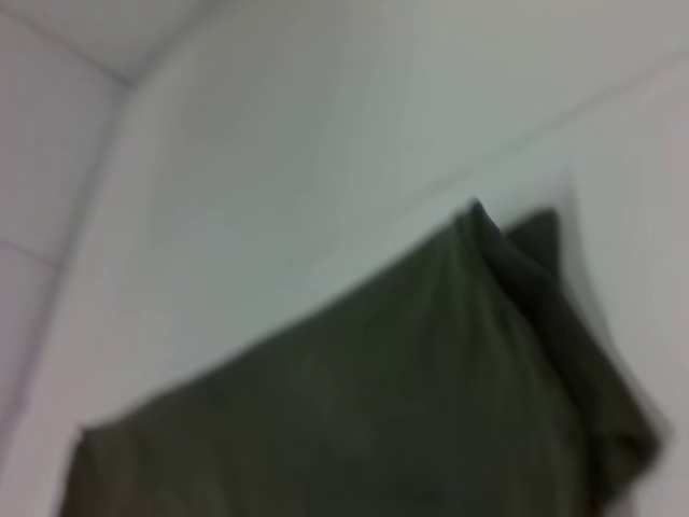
Prompt: Looking at this photo, what's the depth of pixel (107, 255) (cm)? Format: JSON
Response: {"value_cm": 86.8}

Prompt: Check whether the distance from the camera to pixel (125, 269) exceeds 120 cm. Format: JSON
Response: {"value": false}

Prompt: Length of the straight line joining pixel (431, 176) and pixel (125, 269) (cm)? Format: JSON
Response: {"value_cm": 49.4}

Prompt: What distance separates pixel (85, 343) from pixel (379, 416) (cm)? Format: JSON
Response: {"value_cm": 53.5}

Prompt: Find the difference in distance from the camera, pixel (85, 343) versus pixel (431, 176). (Unit: cm) Format: JSON
Response: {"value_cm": 35.8}

Prompt: what is distance of pixel (379, 416) to the camera
(Unit: cm) Format: JSON
Response: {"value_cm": 36.5}

Prompt: How far is pixel (107, 255) away from pixel (604, 171) (cm)? Format: JSON
Response: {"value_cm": 70.5}

